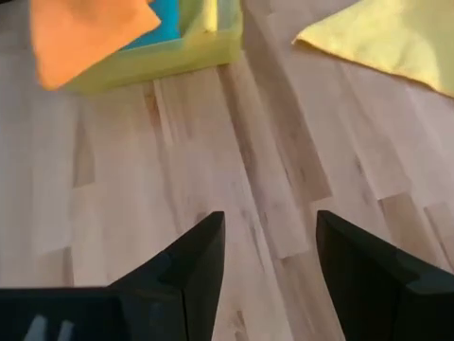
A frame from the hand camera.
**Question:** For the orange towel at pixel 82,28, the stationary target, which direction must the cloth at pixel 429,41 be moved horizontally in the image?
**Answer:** left

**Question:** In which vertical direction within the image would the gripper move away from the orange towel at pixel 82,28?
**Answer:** down

